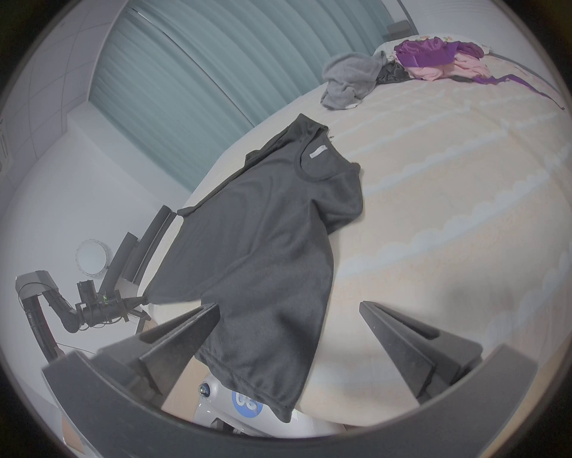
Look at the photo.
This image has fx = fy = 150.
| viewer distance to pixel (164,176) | 2001 millimeters. |
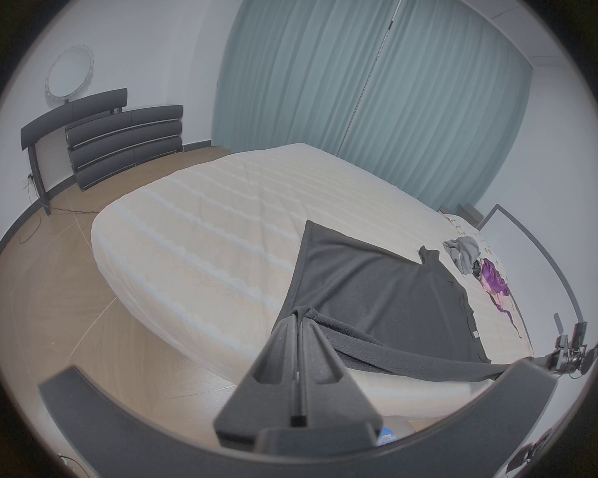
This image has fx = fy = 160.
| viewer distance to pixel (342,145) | 1444 millimeters. |
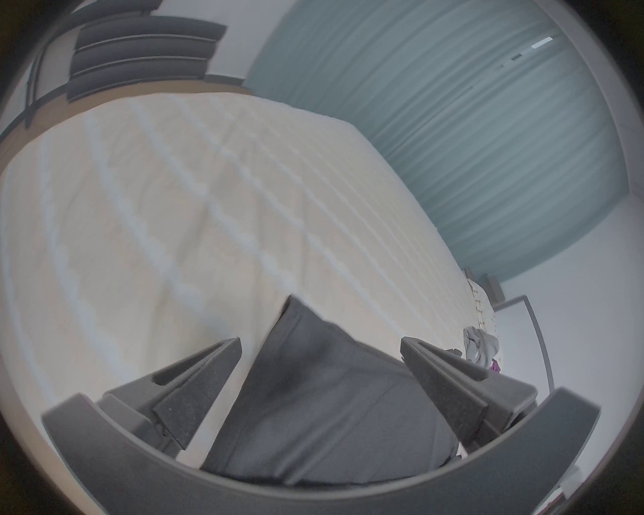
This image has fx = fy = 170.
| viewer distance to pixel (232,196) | 185 millimeters. |
